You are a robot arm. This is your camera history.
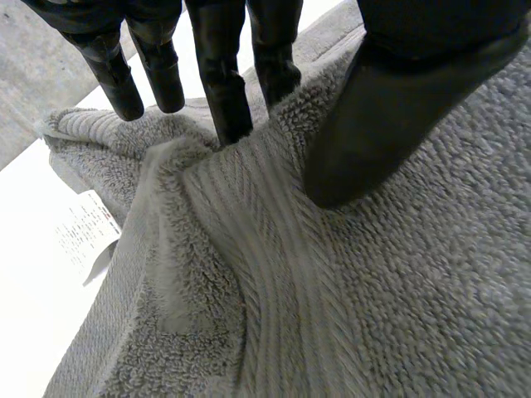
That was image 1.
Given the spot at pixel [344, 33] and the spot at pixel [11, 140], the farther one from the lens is the spot at pixel [11, 140].
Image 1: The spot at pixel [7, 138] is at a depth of 513 mm.
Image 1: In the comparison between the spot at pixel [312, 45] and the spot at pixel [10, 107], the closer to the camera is the spot at pixel [312, 45].
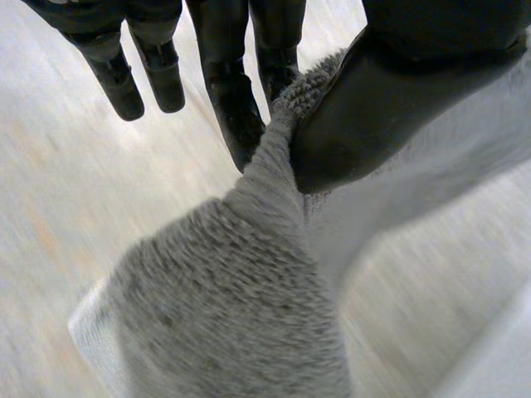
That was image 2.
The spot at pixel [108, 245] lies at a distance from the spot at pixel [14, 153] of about 227 mm.
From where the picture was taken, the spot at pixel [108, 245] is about 529 mm away.
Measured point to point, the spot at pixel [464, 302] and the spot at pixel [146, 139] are 705 mm apart.
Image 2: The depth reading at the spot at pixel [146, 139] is 604 mm.
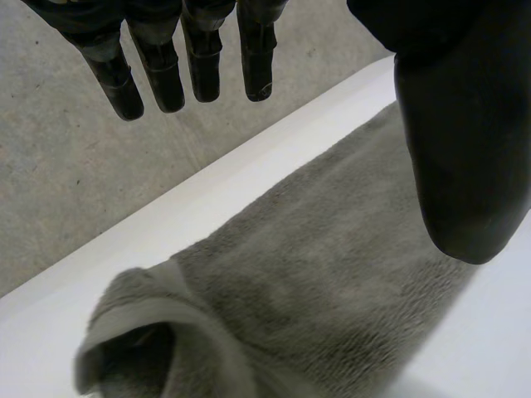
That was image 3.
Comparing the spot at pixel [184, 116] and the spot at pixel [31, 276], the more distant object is the spot at pixel [184, 116].
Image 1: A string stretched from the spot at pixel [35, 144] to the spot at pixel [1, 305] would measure 345 mm.
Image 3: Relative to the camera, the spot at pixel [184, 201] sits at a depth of 560 mm.
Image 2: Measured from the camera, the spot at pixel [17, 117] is 562 mm away.
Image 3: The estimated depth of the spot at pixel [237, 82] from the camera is 727 mm.
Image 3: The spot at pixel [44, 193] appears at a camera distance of 544 mm.
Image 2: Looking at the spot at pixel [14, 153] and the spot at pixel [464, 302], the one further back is the spot at pixel [464, 302].
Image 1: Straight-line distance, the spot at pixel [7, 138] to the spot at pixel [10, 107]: 50 mm.
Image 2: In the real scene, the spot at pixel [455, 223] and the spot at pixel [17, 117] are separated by 888 mm, point to point.
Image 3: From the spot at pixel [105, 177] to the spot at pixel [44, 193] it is 99 mm.
